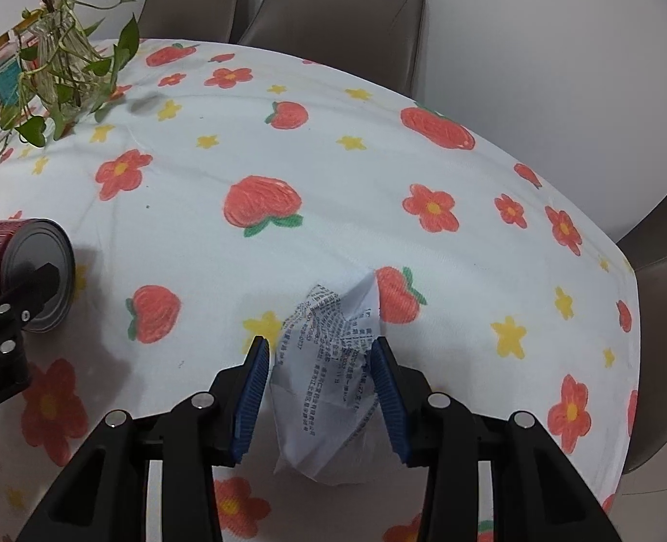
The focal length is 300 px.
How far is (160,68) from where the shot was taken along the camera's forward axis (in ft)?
0.879

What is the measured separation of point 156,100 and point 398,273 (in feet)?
0.943

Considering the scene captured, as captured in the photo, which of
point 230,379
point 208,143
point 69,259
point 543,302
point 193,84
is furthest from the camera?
point 193,84

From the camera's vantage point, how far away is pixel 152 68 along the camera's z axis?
0.269 metres

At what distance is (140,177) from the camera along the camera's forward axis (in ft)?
0.585

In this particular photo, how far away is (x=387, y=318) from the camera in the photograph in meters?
0.155

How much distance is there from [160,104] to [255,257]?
21.4cm

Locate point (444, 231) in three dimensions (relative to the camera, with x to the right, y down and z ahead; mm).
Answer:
(75, -26, 190)

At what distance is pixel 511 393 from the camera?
0.471ft

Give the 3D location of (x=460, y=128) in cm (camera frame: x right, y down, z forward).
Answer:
(13.2, -14.6, 26.1)

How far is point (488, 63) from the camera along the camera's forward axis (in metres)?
0.527

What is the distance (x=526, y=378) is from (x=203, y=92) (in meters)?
0.363

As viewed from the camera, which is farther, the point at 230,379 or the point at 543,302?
the point at 543,302

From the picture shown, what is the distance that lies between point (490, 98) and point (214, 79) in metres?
0.686

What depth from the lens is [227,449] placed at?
2.45 inches

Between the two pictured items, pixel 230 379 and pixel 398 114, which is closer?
pixel 230 379

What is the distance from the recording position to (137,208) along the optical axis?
16.7 cm

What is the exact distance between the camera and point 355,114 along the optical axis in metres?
0.241

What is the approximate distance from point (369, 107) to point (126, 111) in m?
0.249

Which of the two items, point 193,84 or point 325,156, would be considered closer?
point 325,156

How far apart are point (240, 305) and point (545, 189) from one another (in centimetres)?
30.2

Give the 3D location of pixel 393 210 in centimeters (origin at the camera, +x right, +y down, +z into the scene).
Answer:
(4.0, -4.0, 19.2)

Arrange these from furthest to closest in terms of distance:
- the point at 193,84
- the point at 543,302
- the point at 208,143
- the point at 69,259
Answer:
the point at 193,84 > the point at 208,143 > the point at 543,302 > the point at 69,259
